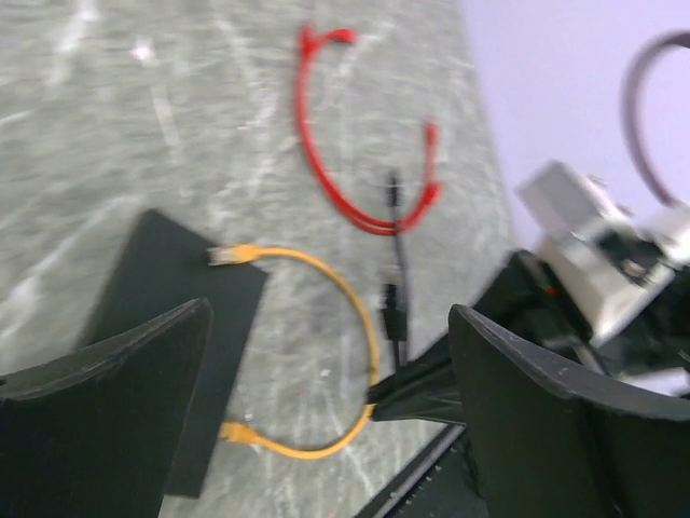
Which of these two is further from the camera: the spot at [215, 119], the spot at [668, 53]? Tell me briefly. The spot at [668, 53] is the more distant one.
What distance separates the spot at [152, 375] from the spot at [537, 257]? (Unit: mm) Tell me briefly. About 203 millimeters.
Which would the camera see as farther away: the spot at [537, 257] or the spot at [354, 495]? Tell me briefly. Probably the spot at [354, 495].
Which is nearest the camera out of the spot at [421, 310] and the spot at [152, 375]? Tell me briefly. The spot at [152, 375] is closer.
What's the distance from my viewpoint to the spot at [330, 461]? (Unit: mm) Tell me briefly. About 372 millimeters from the camera.
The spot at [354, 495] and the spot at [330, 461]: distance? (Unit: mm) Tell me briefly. roughly 46 millimeters
